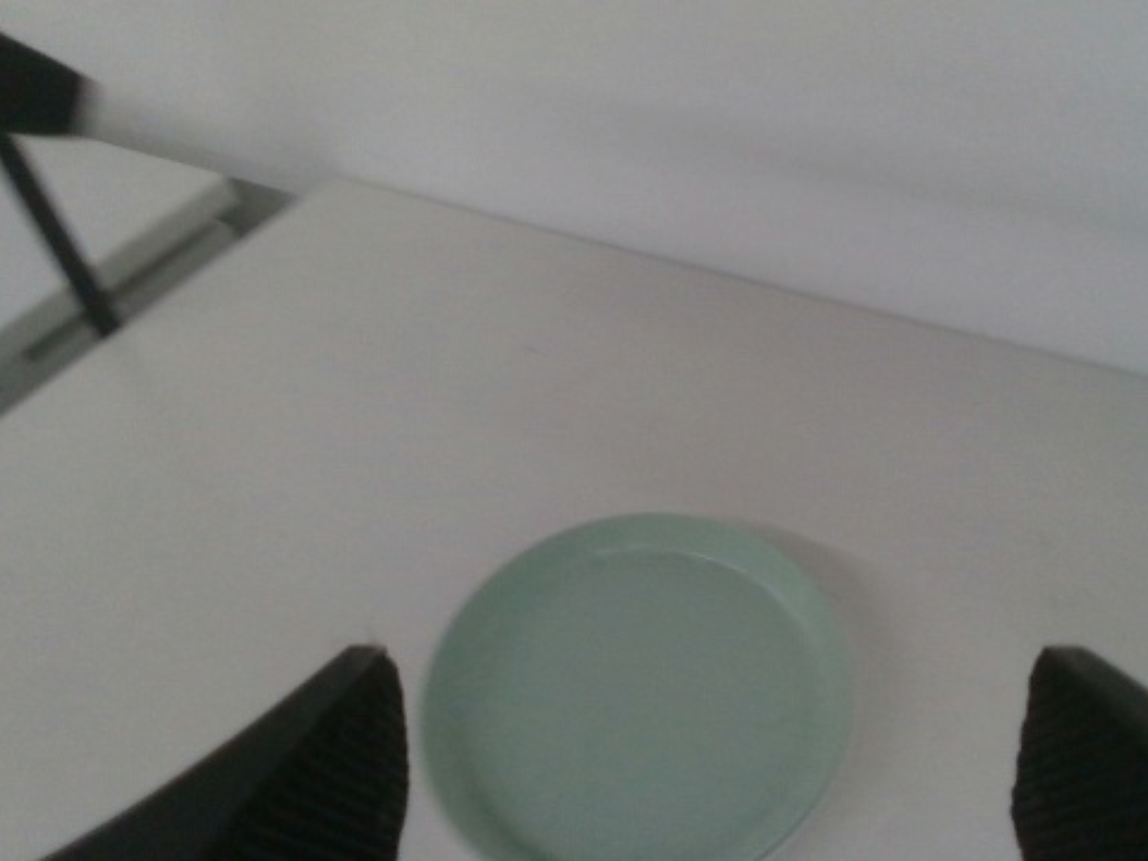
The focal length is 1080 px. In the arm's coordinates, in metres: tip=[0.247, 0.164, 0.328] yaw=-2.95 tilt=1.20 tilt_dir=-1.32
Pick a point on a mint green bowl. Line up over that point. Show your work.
Mint green bowl: at (639, 685)
Spot straight below the gripper: below the picture
Error right in the picture ≈ -0.065 m
Error up in the picture ≈ 0.223 m
Picture right, in the arm's axes = (cos(yaw), sin(yaw)) = (cos(-2.95), sin(-2.95)) = (-0.982, -0.190)
Picture up, in the arm's axes = (-sin(yaw), cos(yaw)) = (0.190, -0.982)
Move = error right × picture right + error up × picture up = -0.065 × (-0.982, -0.190) + 0.223 × (0.190, -0.982) = (0.106, -0.207) m
New position = tip + move = (0.247, 0.164) + (0.106, -0.207) = (0.353, -0.043) m
Distance to move = √(0.106² + (-0.207)²) = 0.233 m
Already lined up (within 0.02 m)? 0.233 ≥ 0.02, so no
